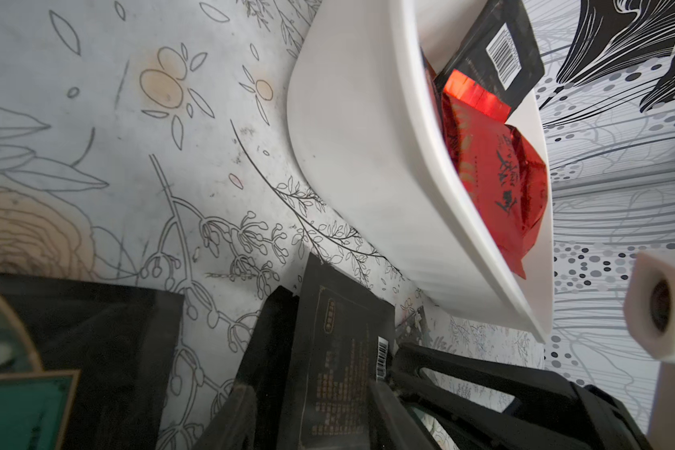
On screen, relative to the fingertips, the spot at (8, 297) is higher.
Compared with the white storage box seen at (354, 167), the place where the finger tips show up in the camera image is lower.
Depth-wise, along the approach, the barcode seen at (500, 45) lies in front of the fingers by 13.7 centimeters.
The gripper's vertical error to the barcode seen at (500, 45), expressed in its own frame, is 11.4 centimeters up.
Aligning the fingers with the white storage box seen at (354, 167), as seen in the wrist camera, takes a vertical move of 6.7 centimeters up.
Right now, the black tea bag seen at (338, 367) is 2.8 centimeters from the gripper tips.
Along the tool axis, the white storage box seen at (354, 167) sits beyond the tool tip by 3.6 centimeters.
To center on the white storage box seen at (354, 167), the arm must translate right.
